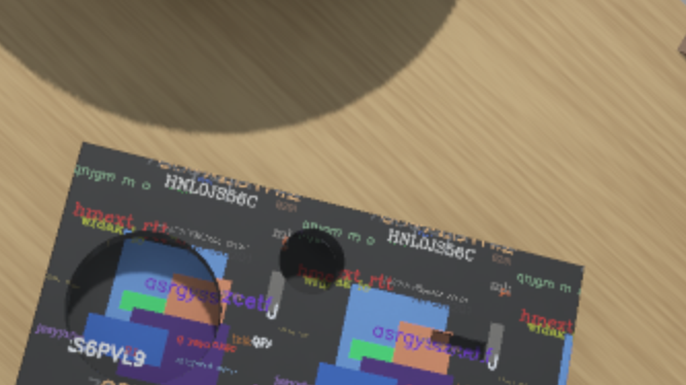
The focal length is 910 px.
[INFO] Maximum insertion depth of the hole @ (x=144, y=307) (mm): 10
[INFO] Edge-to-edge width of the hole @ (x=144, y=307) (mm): 38
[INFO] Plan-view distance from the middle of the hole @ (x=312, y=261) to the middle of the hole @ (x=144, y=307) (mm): 43
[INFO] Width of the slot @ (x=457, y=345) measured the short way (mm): 5
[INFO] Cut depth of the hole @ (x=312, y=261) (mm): 12
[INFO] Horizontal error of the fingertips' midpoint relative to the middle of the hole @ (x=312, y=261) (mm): 65
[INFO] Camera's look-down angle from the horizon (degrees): 74
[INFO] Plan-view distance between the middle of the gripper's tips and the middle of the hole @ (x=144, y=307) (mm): 62
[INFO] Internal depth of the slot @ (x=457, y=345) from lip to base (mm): 3
